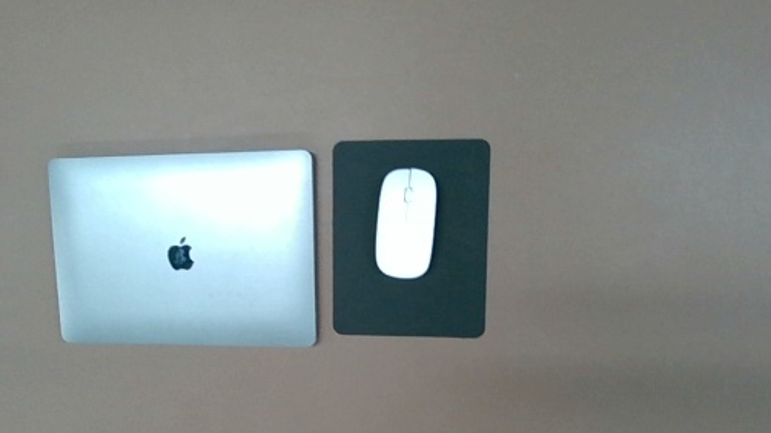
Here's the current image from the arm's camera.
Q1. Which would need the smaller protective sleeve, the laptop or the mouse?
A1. the mouse

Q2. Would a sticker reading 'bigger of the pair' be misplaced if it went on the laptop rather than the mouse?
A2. no

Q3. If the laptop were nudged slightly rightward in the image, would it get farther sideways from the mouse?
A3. no

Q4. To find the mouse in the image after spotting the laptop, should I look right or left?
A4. right

